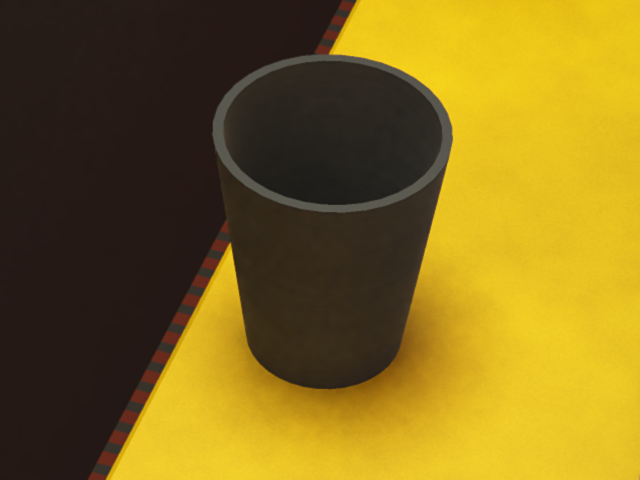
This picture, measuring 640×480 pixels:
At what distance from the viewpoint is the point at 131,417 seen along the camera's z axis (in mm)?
1922

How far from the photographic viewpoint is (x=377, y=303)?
0.74m

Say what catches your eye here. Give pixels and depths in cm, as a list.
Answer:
- cup (320, 257): 72.0 cm

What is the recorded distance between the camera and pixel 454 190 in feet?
2.74

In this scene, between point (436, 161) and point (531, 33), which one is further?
point (531, 33)

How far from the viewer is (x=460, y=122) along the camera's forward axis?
2.823ft

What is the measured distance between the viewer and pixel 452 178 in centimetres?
84.0

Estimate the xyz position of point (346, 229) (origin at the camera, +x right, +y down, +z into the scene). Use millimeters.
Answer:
(7, -3, 711)

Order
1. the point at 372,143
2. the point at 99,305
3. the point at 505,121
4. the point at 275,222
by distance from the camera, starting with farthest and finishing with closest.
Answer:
the point at 99,305
the point at 505,121
the point at 372,143
the point at 275,222

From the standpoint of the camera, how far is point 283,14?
6.901 feet

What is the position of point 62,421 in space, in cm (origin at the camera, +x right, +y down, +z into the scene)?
(-18.0, 12.7, 177.8)

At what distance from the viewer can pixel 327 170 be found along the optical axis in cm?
77.5

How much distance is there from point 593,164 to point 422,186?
14.8 centimetres

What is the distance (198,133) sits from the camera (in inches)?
76.34

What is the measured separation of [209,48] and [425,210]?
1.20 meters

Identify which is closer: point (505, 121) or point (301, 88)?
point (301, 88)

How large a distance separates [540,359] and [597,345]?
0.02 metres
